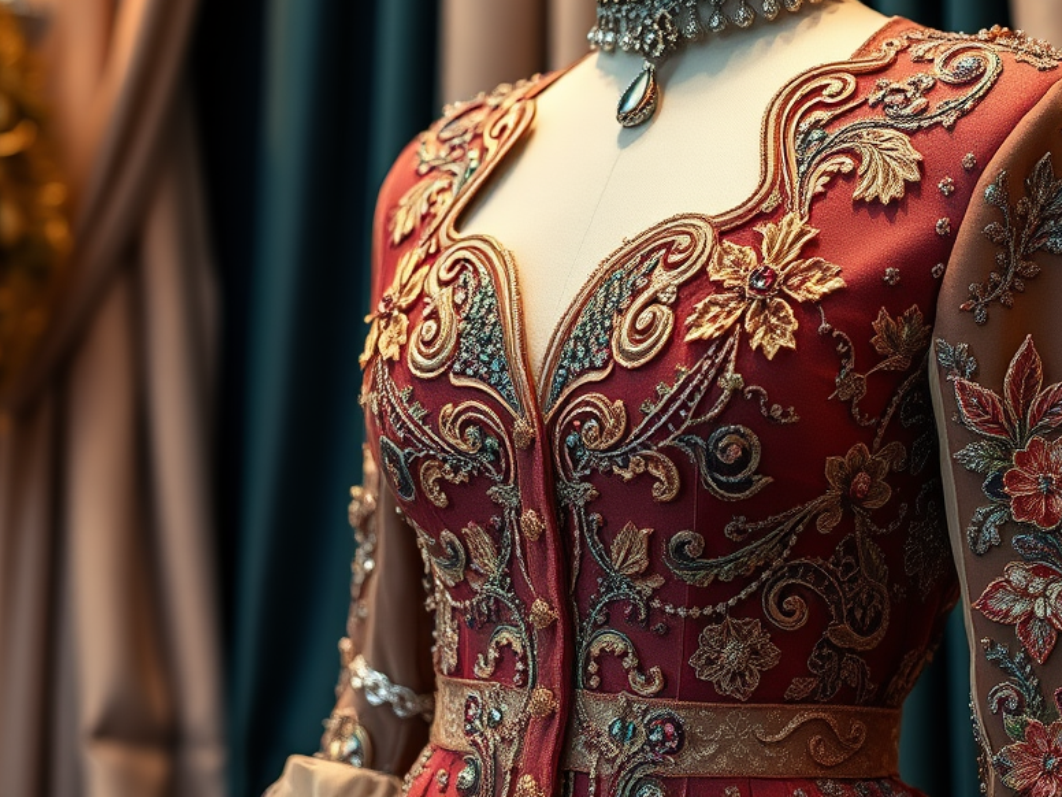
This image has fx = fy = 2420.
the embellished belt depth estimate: 111.8 centimetres
